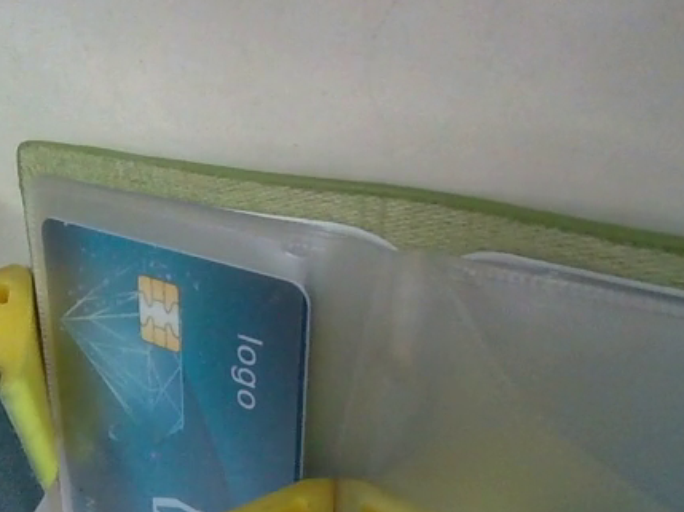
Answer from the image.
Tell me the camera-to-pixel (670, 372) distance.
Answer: 7.2 centimetres from the camera.
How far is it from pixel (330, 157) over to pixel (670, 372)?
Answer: My estimate is 5.0 centimetres.
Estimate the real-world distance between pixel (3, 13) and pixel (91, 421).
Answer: About 7.5 centimetres apart.
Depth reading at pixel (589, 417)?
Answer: Looks like 7.7 centimetres.
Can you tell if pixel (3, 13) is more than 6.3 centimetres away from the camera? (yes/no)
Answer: yes
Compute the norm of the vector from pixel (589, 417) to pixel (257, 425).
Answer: My estimate is 4.9 centimetres.
